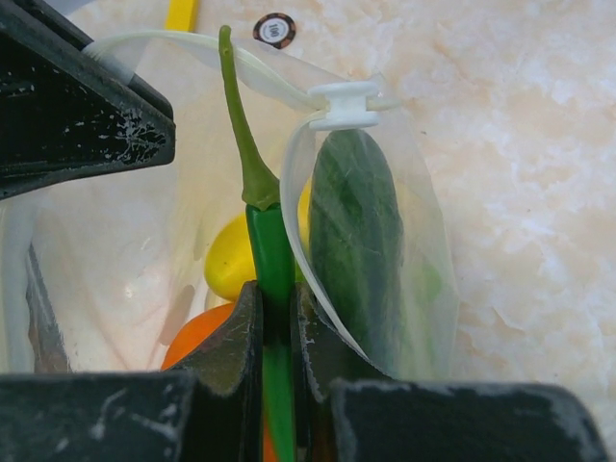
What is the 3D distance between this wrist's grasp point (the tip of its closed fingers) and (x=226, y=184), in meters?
0.216

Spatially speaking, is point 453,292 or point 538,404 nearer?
point 538,404

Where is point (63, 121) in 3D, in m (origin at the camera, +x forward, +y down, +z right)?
(0.091, -0.025, -0.055)

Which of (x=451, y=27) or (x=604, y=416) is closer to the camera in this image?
(x=604, y=416)

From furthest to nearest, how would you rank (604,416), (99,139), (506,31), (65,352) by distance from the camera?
(506,31), (65,352), (604,416), (99,139)

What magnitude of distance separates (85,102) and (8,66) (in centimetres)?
1.5

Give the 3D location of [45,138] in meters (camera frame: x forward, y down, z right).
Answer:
(0.091, -0.021, -0.059)

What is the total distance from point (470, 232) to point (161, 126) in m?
0.265

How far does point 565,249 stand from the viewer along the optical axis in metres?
0.305

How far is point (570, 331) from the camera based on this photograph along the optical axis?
11.39 inches

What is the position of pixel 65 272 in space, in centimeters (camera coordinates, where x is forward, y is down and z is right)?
(34.2, 3.5, -20.5)

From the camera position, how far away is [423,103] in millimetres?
348

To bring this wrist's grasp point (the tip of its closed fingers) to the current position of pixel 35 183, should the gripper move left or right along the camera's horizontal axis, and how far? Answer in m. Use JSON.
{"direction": "left", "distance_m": 0.055}

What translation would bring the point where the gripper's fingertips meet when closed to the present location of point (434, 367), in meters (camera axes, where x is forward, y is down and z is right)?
(0.142, 0.073, 0.097)

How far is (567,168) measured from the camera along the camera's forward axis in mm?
320

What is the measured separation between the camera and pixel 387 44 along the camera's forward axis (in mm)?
367

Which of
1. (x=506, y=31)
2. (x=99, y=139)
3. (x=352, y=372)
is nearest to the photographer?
(x=352, y=372)

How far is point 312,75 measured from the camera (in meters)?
0.358

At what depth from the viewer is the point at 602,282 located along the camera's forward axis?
0.296m

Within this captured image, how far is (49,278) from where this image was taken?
342 millimetres

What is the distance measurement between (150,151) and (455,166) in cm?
27.5

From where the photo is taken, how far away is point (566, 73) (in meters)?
0.342

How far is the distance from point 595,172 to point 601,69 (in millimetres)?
91

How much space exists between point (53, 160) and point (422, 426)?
99 mm

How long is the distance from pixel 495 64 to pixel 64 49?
35.3cm

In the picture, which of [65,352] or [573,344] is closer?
[573,344]

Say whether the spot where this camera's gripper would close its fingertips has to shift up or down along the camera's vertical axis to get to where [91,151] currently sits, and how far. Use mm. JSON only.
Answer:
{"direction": "up", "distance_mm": 41}
